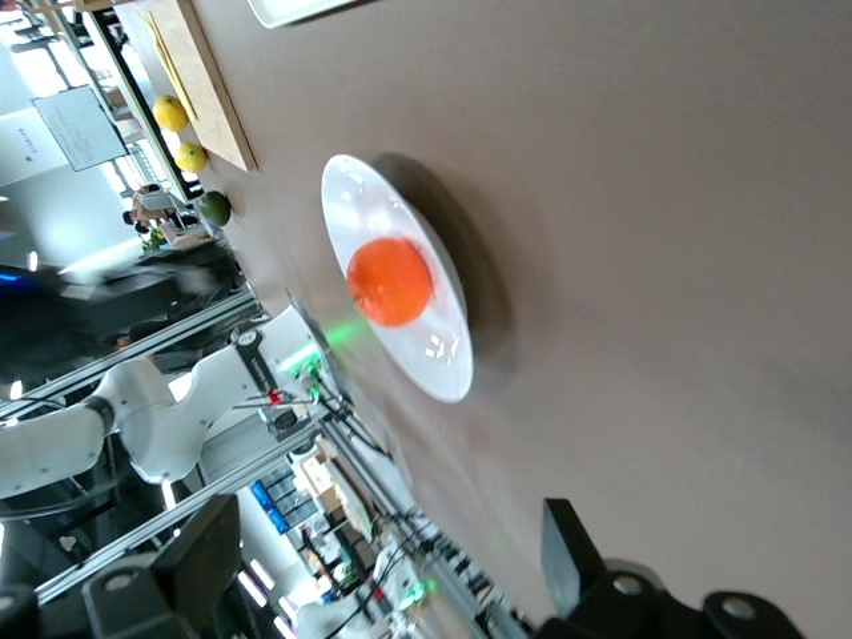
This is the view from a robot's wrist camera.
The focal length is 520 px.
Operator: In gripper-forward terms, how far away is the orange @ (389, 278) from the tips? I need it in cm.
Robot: It's 24.2 centimetres.
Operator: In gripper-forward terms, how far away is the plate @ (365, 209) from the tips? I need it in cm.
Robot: It's 29.4 centimetres.
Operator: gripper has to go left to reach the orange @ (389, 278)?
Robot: yep
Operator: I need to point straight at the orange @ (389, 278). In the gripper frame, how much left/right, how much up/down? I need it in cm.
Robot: In the gripper's own frame, pointing the fingers straight at the orange @ (389, 278) calls for a shift of 1.7 centimetres to the left and 6.5 centimetres up.
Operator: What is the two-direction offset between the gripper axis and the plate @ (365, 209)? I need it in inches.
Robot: The sideways and vertical offset from the gripper's axis to the plate @ (365, 209) is 1.6 inches to the left and 4.8 inches up.
